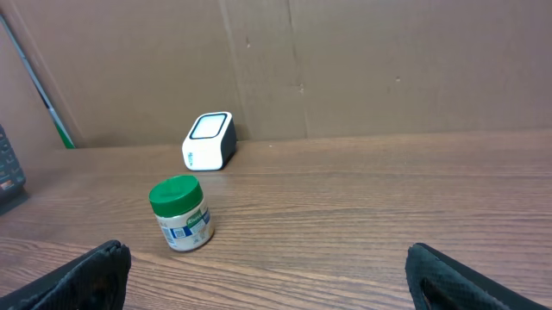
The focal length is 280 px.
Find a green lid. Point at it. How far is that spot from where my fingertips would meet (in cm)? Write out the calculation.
Where the fingertips would meet: pixel (272, 256), depth ≈ 9.5 cm
Green lid: pixel (177, 194), depth ≈ 35.0 cm
Ahead = object depth - fingertip depth = 35.0 - 9.5 = 25.5 cm
Right of the fingertips ≈ -12.1 cm
Down from the fingertips ≈ 1.6 cm
Straight-line distance = √(ahead² + right² + down²) = √(25.5² + (-12.1)² + 1.6²) = 28.3 cm
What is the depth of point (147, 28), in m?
0.66
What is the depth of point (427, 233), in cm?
32.8
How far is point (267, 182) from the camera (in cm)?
50.1
